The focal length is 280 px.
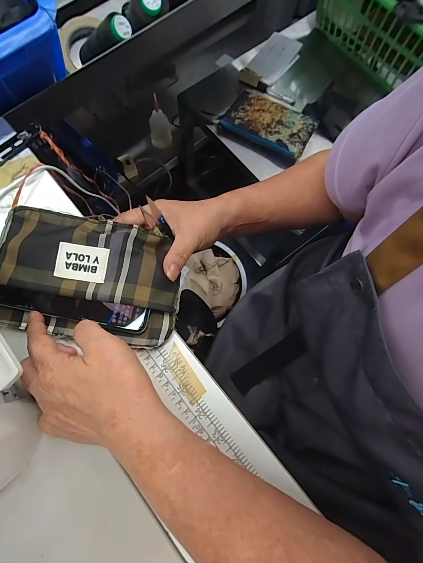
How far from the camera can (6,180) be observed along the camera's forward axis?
0.301m

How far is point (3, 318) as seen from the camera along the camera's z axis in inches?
10.25

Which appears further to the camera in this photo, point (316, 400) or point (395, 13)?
point (395, 13)

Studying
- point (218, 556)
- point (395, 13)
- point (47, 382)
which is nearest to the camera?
point (218, 556)

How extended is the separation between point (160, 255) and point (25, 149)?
209mm

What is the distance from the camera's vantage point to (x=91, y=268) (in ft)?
0.866

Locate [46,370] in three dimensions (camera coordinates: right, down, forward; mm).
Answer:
(-122, 65, 200)

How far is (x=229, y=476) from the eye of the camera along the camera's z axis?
18.7cm

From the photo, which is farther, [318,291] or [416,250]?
[318,291]

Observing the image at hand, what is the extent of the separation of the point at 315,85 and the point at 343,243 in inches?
22.12

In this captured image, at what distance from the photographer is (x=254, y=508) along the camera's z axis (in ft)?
0.594

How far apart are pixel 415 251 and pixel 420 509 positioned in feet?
0.646

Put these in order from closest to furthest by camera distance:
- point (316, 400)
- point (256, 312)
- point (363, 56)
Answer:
point (316, 400) → point (256, 312) → point (363, 56)

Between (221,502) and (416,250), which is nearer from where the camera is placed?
(221,502)

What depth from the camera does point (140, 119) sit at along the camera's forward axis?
96.6 centimetres

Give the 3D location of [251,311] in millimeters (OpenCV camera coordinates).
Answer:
(62, 48, 468)

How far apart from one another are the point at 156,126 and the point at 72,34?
40.8 cm

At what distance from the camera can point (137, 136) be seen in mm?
982

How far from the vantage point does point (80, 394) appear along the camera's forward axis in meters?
0.192

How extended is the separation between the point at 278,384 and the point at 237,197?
27.8cm

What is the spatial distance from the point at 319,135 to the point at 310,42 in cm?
28.7

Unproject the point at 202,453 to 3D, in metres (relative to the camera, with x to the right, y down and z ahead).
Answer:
(-0.007, 0.113, 0.189)

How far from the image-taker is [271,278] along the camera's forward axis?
49.9 centimetres
